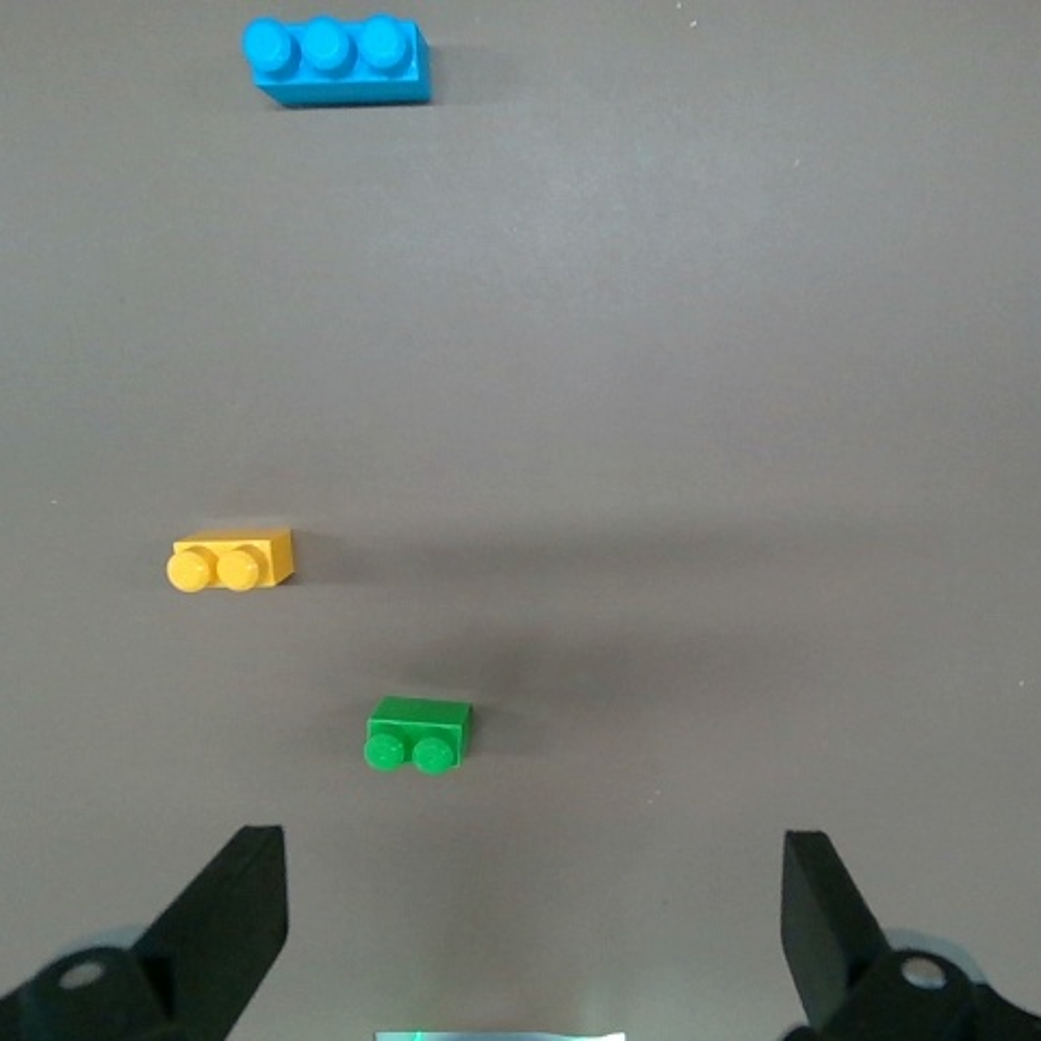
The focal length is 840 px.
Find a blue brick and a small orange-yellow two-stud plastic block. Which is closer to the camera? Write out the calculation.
Blue brick: at (322, 59), depth ≈ 45.9 cm
Small orange-yellow two-stud plastic block: at (241, 562), depth ≈ 52.1 cm
Compare the depths: 45.9 < 52.1
Closer to the camera: blue brick
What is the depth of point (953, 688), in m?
0.591
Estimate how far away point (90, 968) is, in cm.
11.0
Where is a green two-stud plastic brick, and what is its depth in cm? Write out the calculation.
Position in the image: (419, 731)
Opposite edges: (366, 731), (468, 739)
Size in the image = √((468 - 366)² + (739 - 731)²) = 102 px
Actual size ≈ 6.7 cm
Distance from the camera = focal length · actual size / size in the image = 840 · 6.7 / 102 = 55.2 cm
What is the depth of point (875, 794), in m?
0.609
